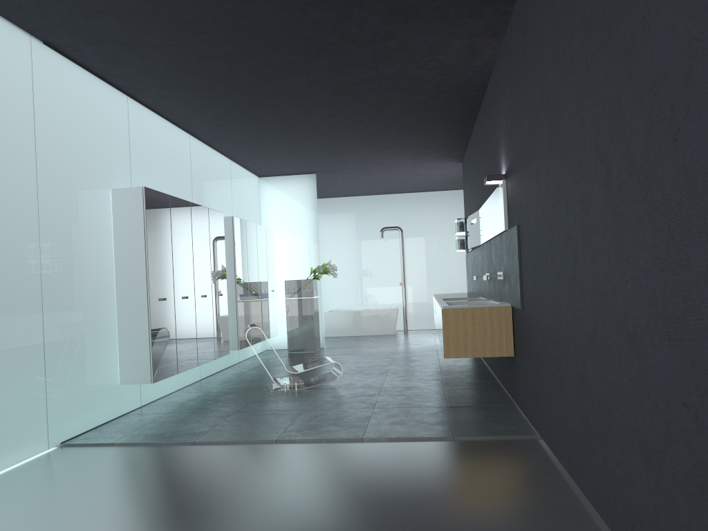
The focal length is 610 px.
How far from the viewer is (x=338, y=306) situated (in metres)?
17.0

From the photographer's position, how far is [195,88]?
7331mm

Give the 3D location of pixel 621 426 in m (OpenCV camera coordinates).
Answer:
(1.30, 0.72, 2.98)

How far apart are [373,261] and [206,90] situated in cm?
998

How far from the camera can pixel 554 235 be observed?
4270mm

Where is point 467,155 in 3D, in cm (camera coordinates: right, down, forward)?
(210, -229, 1133)

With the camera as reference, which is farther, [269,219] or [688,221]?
[269,219]

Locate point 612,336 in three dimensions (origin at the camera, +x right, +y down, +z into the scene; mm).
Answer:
(1290, 287, 3054)

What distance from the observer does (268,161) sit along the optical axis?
11.8 m

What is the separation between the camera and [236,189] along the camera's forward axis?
11.7m

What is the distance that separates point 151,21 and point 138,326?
3.24m

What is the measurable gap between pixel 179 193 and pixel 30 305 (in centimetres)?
380

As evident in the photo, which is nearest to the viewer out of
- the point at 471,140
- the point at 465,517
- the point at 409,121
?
the point at 465,517

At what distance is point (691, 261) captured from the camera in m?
2.12

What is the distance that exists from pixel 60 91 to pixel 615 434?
18.9 ft

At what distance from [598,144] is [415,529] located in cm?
231

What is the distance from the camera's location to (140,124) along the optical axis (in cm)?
774

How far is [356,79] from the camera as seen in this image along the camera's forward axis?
7250mm

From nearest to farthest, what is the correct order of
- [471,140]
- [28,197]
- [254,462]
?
1. [254,462]
2. [28,197]
3. [471,140]

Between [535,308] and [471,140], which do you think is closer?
[535,308]

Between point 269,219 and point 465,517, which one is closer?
point 465,517

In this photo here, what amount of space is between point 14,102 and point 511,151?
4577 mm

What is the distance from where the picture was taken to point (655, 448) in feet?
8.35
